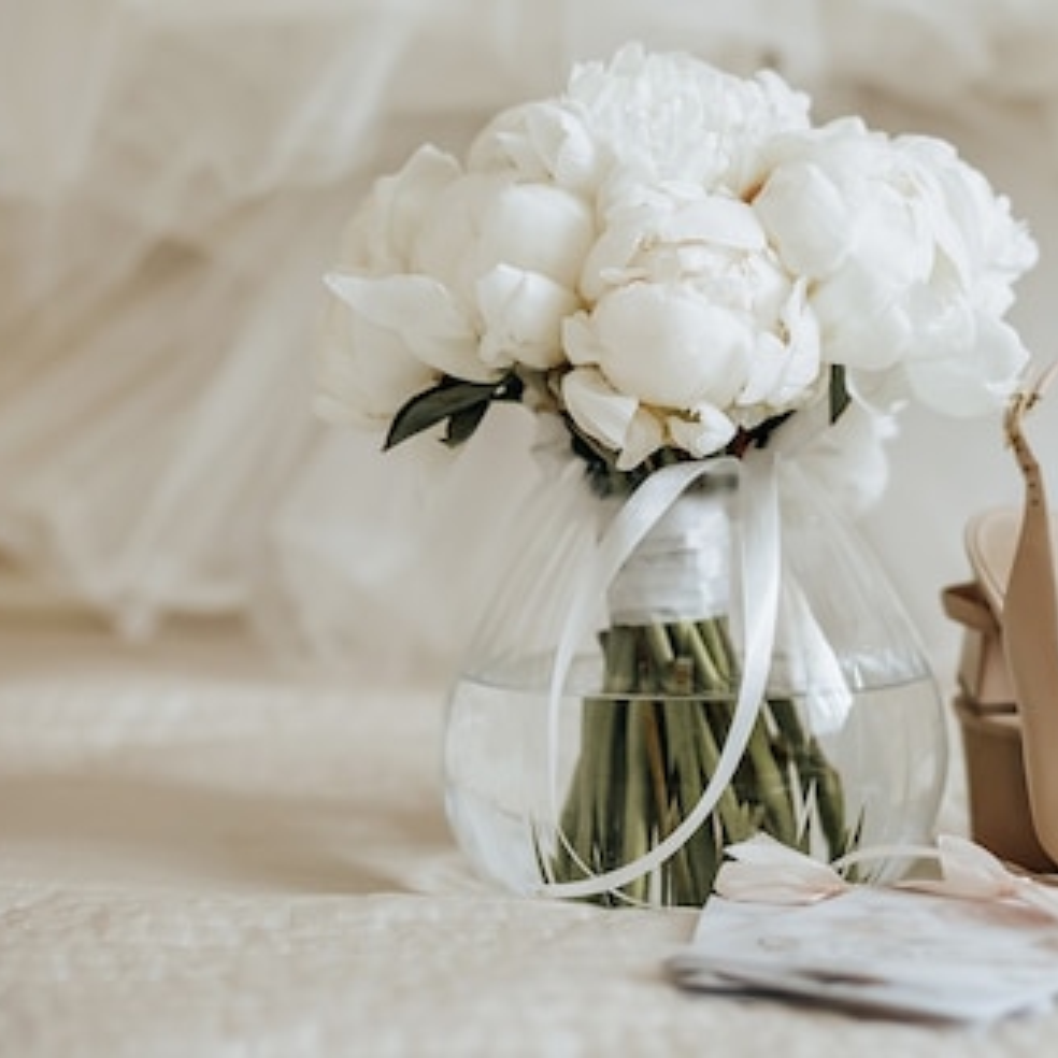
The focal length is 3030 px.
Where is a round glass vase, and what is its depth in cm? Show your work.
Pixel: (682, 701)
Opposite edges: (449, 727), (927, 675)
Apparent size = √((927 - 449)² + (727 - 675)²) = 481 px
Actual size ≈ 16.2 cm
Depth = focal length · actual size / apparent size = 3030 · 16.2 / 481 = 102.0 cm
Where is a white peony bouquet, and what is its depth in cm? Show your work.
Pixel: (678, 366)
Opposite edges: (672, 56), (685, 901)
Apparent size = √((685 - 672)² + (901 - 56)²) = 845 px
Actual size ≈ 27.4 cm
Depth = focal length · actual size / apparent size = 3030 · 27.4 / 845 = 98.3 cm
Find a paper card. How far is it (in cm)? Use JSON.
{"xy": [901, 953], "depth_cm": 90.0}
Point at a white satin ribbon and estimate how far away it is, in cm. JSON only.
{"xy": [956, 882], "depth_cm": 96.9}
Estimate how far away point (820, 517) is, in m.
1.065
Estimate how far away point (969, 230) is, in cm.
100.7
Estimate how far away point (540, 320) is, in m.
0.966
